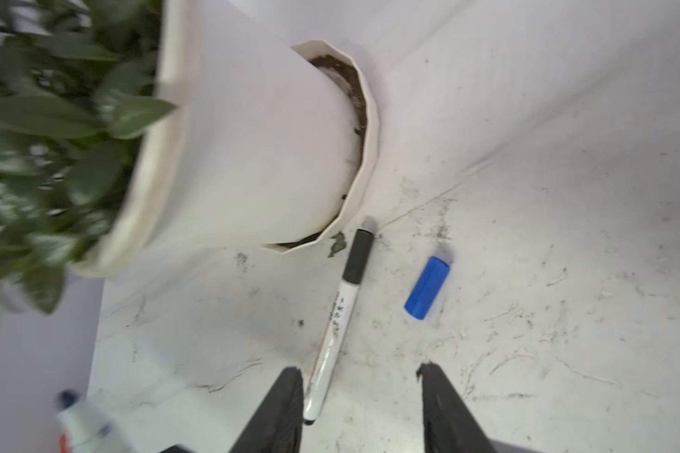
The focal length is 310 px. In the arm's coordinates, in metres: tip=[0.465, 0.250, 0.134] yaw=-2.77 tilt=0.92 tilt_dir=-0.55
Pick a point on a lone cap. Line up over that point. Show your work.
Lone cap: pixel (428, 288)
Going straight down, the gripper lands at: (469, 333)
Gap right in the image ≈ -0.018 m
Gap up in the image ≈ 0.023 m
Image right, in the arm's axes = (cos(yaw), sin(yaw)) = (cos(-2.77), sin(-2.77)) = (-0.932, -0.363)
Image up, in the arm's axes = (-sin(yaw), cos(yaw)) = (0.363, -0.932)
Move = gap right × image right + gap up × image up = -0.018 × (-0.932, -0.363) + 0.023 × (0.363, -0.932) = (0.025, -0.015) m
Goal = tip + move = (0.465, 0.250) + (0.025, -0.015) = (0.490, 0.235) m
Length of the move = √(0.025² + (-0.015)²) = 0.029 m
Lined up already (within 0.02 m)? 0.029 ≥ 0.02, so no
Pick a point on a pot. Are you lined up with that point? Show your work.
Pot: pixel (265, 150)
Going straight down, the gripper lands at: (469, 333)
Gap right in the image ≈ -0.063 m
Gap up in the image ≈ 0.088 m
Image right, in the arm's axes = (cos(yaw), sin(yaw)) = (cos(-2.77), sin(-2.77)) = (-0.932, -0.363)
Image up, in the arm's axes = (-sin(yaw), cos(yaw)) = (0.363, -0.932)
Move = gap right × image right + gap up × image up = -0.063 × (-0.932, -0.363) + 0.088 × (0.363, -0.932) = (0.091, -0.059) m
Goal = tip + move = (0.465, 0.250) + (0.091, -0.059) = (0.556, 0.191) m
Length of the move = √(0.091² + (-0.059)²) = 0.108 m
Lined up (within 0.02 m)? 0.108 ≥ 0.02, so no
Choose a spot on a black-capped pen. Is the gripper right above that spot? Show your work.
Black-capped pen: pixel (341, 315)
Going straight down, the gripper lands at: (469, 333)
Gap right in the image ≈ -0.083 m
Gap up in the image ≈ 0.005 m
Image right, in the arm's axes = (cos(yaw), sin(yaw)) = (cos(-2.77), sin(-2.77)) = (-0.932, -0.363)
Image up, in the arm's axes = (-sin(yaw), cos(yaw)) = (0.363, -0.932)
Move = gap right × image right + gap up × image up = -0.083 × (-0.932, -0.363) + 0.005 × (0.363, -0.932) = (0.079, 0.025) m
Goal = tip + move = (0.465, 0.250) + (0.079, 0.025) = (0.544, 0.275) m
Length of the move = √(0.079² + 0.025²) = 0.083 m
Lined up (within 0.02 m)? 0.083 ≥ 0.02, so no
